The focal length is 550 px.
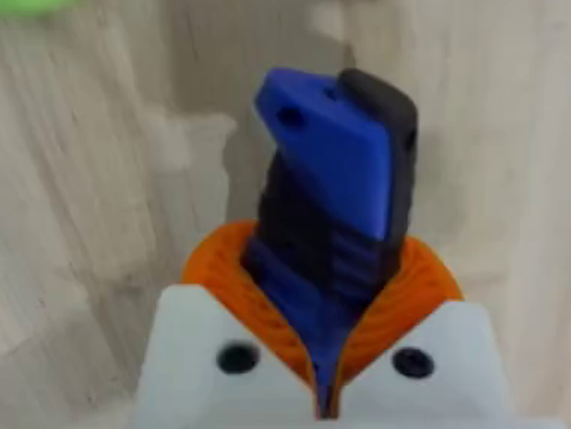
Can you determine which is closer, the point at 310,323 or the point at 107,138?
the point at 310,323

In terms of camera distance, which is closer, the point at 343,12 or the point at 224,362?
the point at 224,362

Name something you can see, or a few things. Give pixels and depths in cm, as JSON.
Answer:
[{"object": "screwdriver", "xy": [330, 179], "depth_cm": 15.1}]

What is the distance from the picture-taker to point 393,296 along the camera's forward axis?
0.152m

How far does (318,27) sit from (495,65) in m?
0.090

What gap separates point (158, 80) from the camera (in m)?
0.233

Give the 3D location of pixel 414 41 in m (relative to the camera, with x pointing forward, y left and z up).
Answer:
(0.245, -0.058, 0.078)

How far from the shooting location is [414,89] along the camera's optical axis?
25.8cm

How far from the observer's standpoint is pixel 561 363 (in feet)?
1.311

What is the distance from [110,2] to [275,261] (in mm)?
125

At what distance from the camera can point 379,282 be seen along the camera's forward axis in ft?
0.525

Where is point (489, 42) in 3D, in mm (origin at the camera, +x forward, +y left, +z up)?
(253, -95, 80)

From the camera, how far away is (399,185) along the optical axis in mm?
150

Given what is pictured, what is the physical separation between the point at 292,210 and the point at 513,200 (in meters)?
0.192

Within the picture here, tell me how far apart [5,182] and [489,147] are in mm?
233

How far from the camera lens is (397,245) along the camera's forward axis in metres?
0.160

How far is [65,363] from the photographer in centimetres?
30.9

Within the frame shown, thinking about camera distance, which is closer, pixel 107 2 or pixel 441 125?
pixel 107 2
